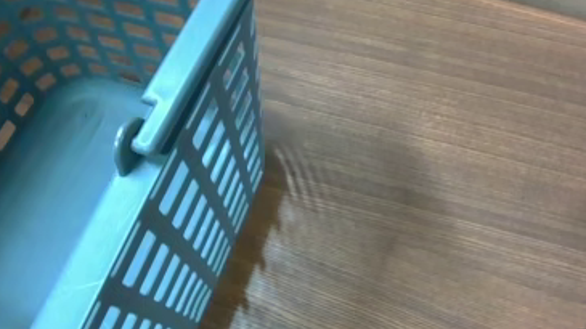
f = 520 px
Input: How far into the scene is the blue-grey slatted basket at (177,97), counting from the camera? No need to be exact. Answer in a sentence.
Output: Along the camera's viewing axis, the blue-grey slatted basket at (177,97) is 19cm out.
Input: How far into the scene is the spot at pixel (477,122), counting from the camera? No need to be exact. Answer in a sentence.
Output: Along the camera's viewing axis, the spot at pixel (477,122) is 48cm out.
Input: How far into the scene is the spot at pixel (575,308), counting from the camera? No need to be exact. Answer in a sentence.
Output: Along the camera's viewing axis, the spot at pixel (575,308) is 40cm out.
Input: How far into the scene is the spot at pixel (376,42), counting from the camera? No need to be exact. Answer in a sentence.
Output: Along the camera's viewing axis, the spot at pixel (376,42) is 53cm out.
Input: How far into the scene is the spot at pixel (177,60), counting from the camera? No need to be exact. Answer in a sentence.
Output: Along the camera's viewing axis, the spot at pixel (177,60) is 20cm out.
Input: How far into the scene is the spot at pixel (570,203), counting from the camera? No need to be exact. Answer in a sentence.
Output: Along the camera's viewing axis, the spot at pixel (570,203) is 44cm out.
